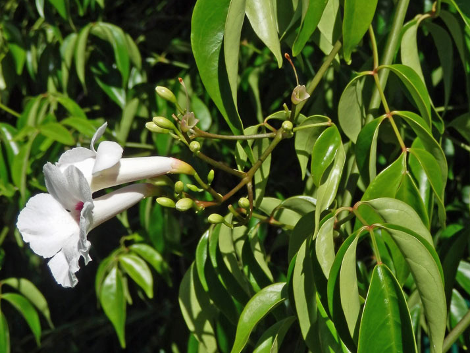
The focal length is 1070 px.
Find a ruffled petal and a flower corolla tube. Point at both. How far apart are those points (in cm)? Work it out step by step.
Ruffled petal: pixel (46, 225), depth ~ 32.1 cm
Flower corolla tube: pixel (79, 206), depth ~ 32.2 cm
Offset across the image ~ 1.1 cm
Depth offset = 32.2 - 32.1 = 0.1 cm
Total distance = sqrt(offset across the image**2 + depth offset**2) = sqrt(1.1**2 + 0.1**2) = 1.1 cm
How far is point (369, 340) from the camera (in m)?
0.280
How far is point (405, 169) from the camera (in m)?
0.329
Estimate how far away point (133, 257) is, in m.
0.467
